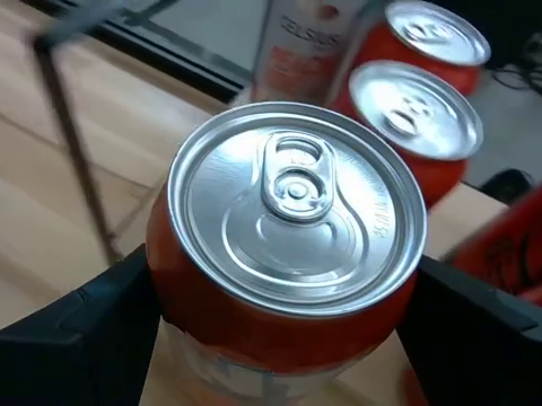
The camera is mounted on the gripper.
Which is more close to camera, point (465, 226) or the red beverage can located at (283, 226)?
red beverage can located at (283, 226)
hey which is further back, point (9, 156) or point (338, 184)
point (9, 156)
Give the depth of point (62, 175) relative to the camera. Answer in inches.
11.1
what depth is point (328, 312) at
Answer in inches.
2.5
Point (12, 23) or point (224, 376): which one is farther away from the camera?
point (12, 23)
